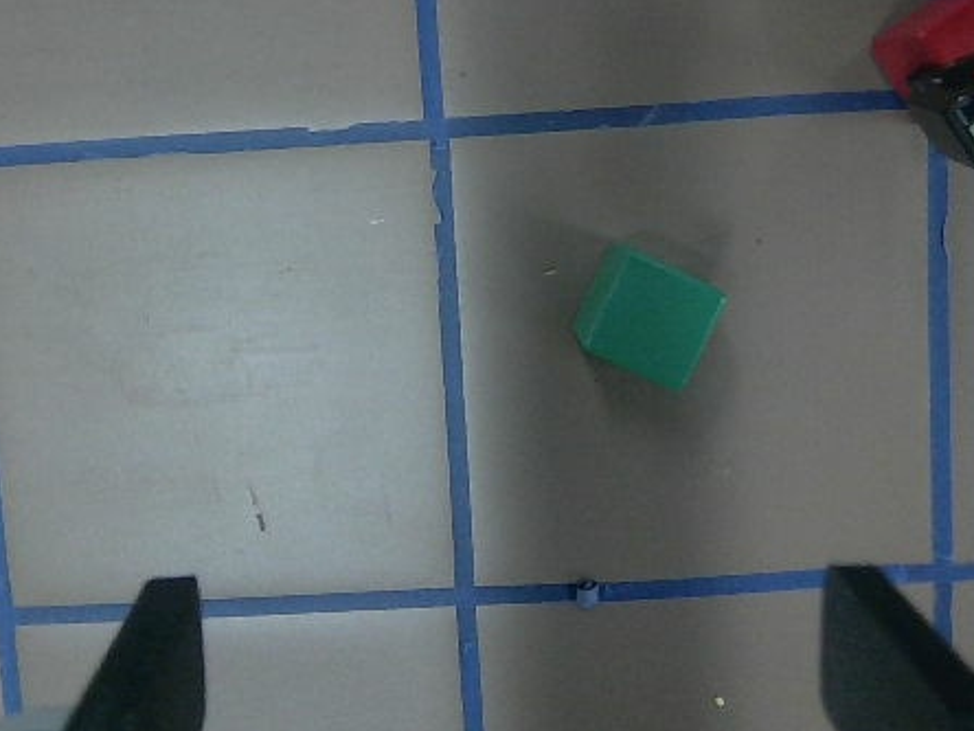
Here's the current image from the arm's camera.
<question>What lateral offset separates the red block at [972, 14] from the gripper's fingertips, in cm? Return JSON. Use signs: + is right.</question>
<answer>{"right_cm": 21.8}</answer>
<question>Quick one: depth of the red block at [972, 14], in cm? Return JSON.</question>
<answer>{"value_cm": 43.2}</answer>
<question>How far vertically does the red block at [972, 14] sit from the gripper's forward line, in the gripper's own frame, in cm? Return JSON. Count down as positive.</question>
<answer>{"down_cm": -11.7}</answer>
